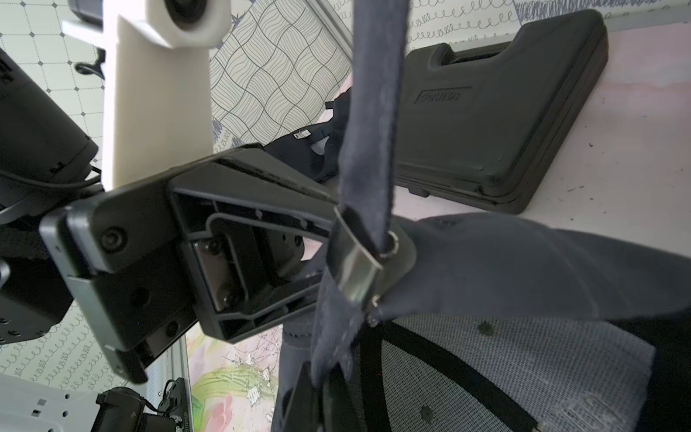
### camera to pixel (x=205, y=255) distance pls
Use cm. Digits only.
10.2

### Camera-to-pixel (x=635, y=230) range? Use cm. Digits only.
24.5

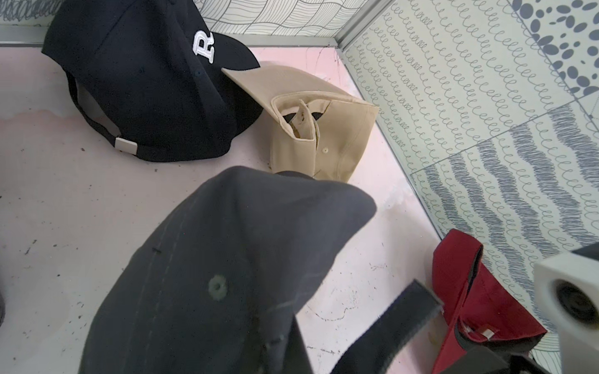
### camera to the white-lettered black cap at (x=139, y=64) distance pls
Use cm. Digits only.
23.4

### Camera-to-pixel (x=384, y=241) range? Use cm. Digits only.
47.9

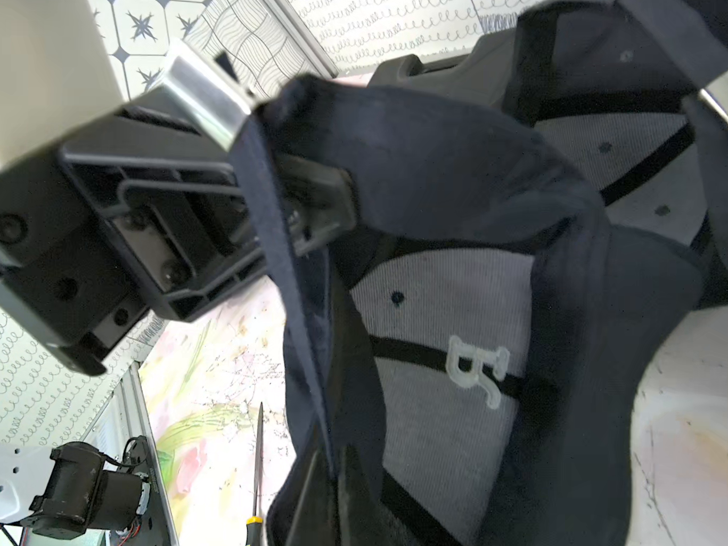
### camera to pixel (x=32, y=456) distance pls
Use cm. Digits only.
37.6

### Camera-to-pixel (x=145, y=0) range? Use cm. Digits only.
56.6

